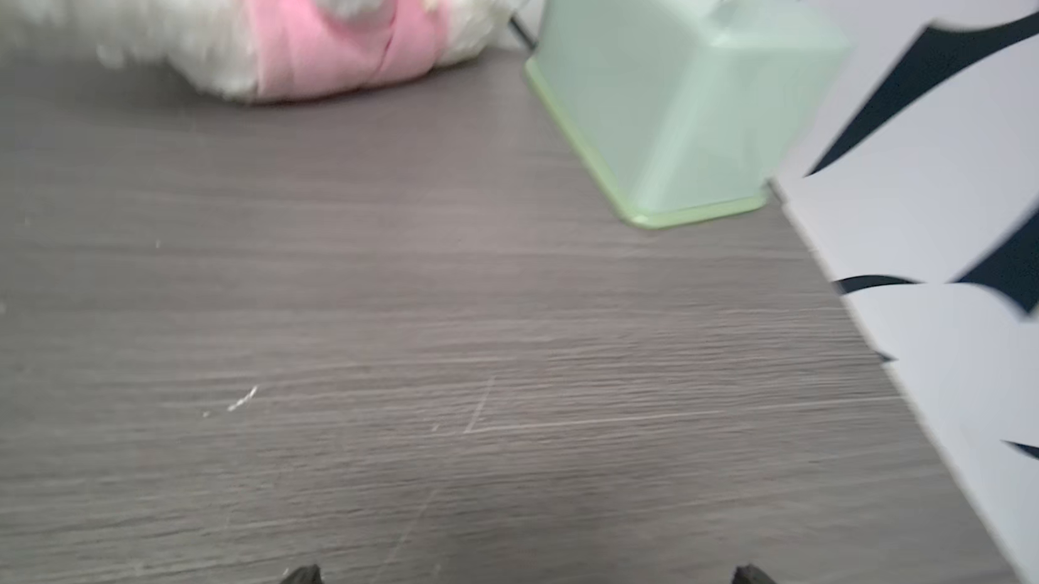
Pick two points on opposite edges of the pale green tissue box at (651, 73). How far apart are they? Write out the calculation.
True size ≈ 18.3 cm
Edges: (544, 13), (787, 149)
Size in pixels = √((787 − 544)² + (149 − 13)²) = 278 px
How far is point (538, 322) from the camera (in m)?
0.202
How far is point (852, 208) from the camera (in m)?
0.316
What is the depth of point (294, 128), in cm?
24.1
